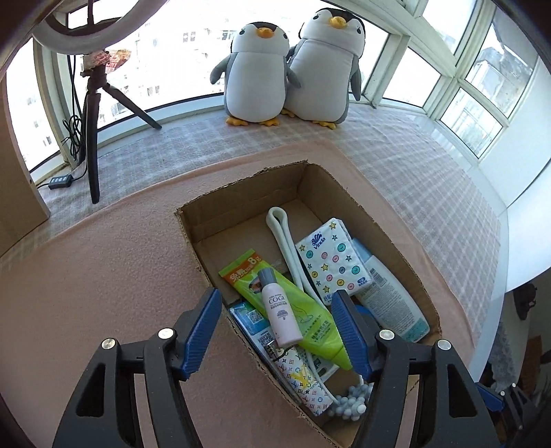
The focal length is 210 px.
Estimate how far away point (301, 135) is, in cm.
42.2
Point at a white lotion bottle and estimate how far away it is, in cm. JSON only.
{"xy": [393, 303], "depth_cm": 20.4}
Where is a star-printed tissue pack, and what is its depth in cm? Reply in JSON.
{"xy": [327, 261], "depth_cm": 21.9}
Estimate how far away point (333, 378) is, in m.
0.205
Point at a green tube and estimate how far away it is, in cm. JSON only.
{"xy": [310, 316], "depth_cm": 19.1}
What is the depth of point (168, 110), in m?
0.368
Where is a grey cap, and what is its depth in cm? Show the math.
Position in the image: (279, 310)
Opposite edges: (266, 312), (289, 303)
Apparent size = √((289 - 266)² + (312 - 303)²) = 25 px
True size ≈ 2.2 cm
Distance from the camera = focal length · true size / apparent size = 210 · 2.2 / 25 = 18.5 cm
